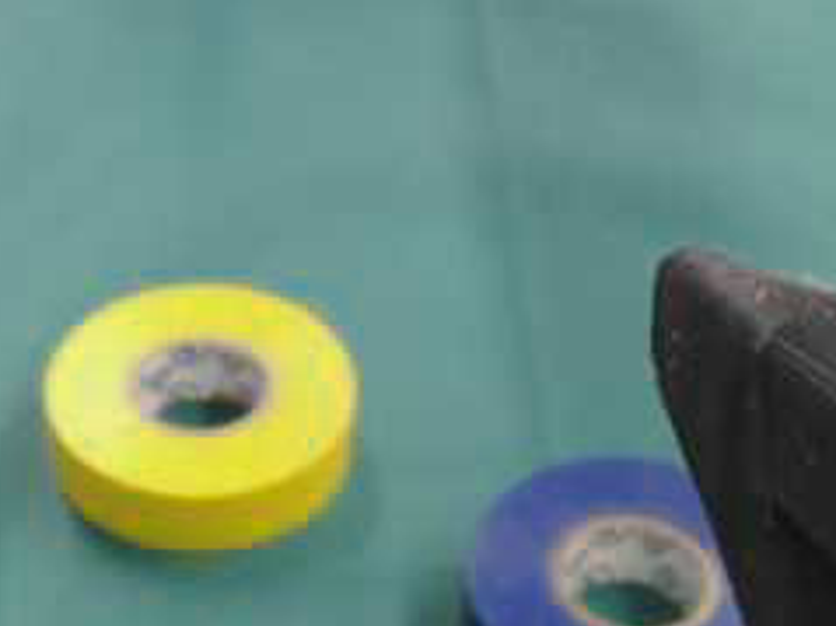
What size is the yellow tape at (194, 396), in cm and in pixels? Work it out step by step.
Real size ~ 7.3 cm
Opposite edges: (47, 416), (355, 416)
Size in the image = 355 - 47 = 308 px
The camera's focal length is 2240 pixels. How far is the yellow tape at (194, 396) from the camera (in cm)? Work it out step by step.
Distance = focal length * real size / size in the image = 2240 * 7.3 / 308 = 53.1 cm
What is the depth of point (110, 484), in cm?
51.8
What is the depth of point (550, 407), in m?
0.572
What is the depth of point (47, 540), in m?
0.530
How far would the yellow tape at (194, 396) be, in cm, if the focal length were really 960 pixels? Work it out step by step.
Distance = focal length * real size / size in the image = 960 * 7.3 / 308 = 22.8 cm
